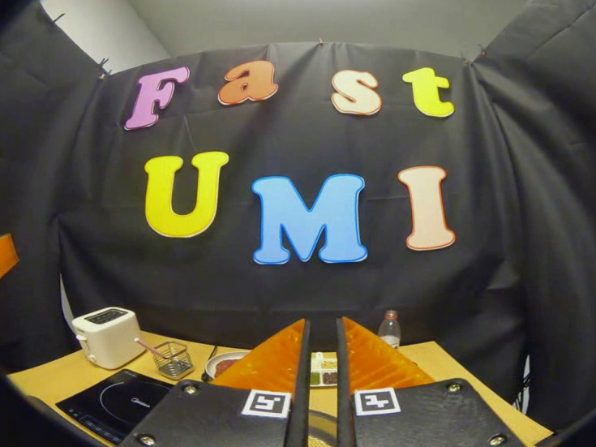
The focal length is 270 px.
Question: Straight-line distance, the wooden table seen at (440, 368) to the small compartment tray seen at (325, 368), in millimetres? Tell me briefly.
Answer: roughly 332 millimetres

Question: How far is the bottle seen at (390, 328) to point (263, 271), in millimetres? Tell me briefly.
Answer: roughly 421 millimetres

Question: What is the distance between the camera and the bottle seen at (390, 328), in millimetres? Tell me briefly.
Answer: Approximately 596 millimetres.

Question: Check whether the distance from the camera to point (206, 327) is below 300 millimetres. True or false?
Answer: False

Question: Compute the depth of the wooden table seen at (440, 368) in camera coordinates. Report lengths in millimetres. Tell me briefly.
Answer: Looks like 547 millimetres.

Question: Is the small compartment tray seen at (325, 368) farther from the camera than point (100, 260), or is it the other way around? Tell me briefly.
Answer: Farther: point (100, 260)

Question: Please tell me the depth of point (226, 290) as seen from the camera. Report lengths in millimetres. Tell me briefly.
Answer: Point (226, 290) sits about 798 millimetres away.

Question: What's the range from the camera to point (486, 371), in millimetres? Tell me briefly.
Answer: 608 millimetres from the camera.

